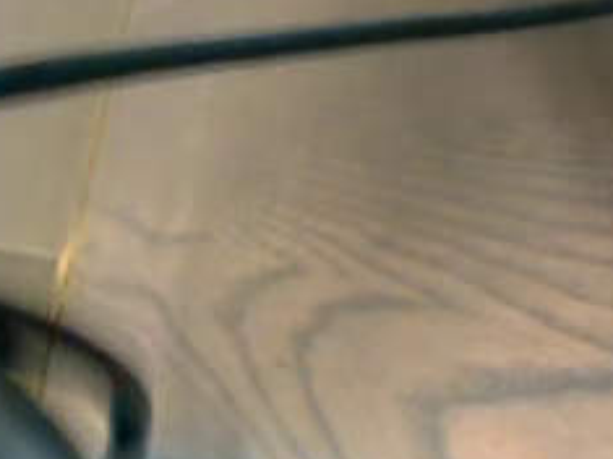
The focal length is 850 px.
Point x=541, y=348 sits 237 millimetres from the camera.
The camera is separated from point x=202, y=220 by 555 millimetres.
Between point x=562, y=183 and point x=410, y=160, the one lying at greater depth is point x=410, y=160.
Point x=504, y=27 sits 287 millimetres from the camera.
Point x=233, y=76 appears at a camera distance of 552 millimetres.
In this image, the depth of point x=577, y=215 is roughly 234 millimetres.
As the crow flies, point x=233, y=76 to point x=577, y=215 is 353 millimetres.
